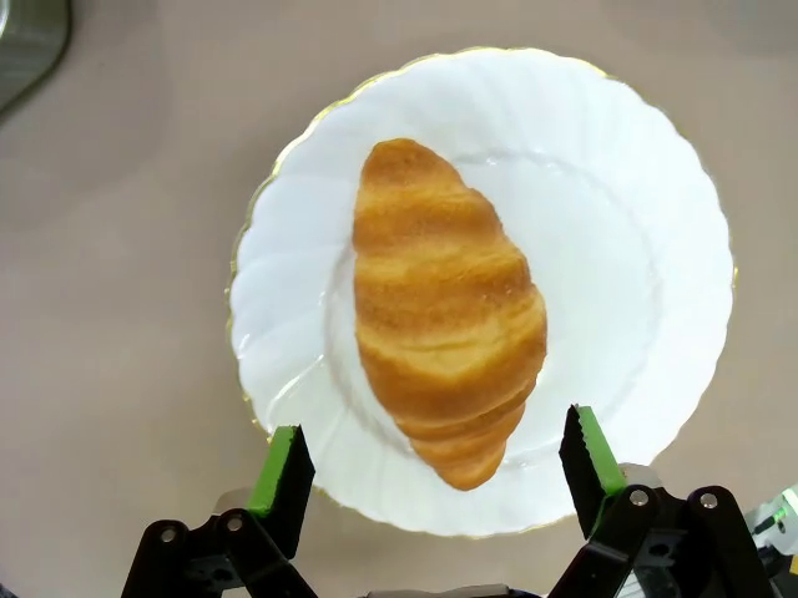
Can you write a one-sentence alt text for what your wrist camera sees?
A golden-brown croissant sits on a white plate with a scalloped, gold-trimmed rim, with an open gripper at the bottom of the view.

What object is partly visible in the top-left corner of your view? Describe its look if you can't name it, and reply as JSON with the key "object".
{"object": "shiny metallic item with a rounded corner"}

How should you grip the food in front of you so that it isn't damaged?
Gently, around its middle, without squeezing hard.

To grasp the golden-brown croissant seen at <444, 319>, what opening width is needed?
About 0.067 meters.

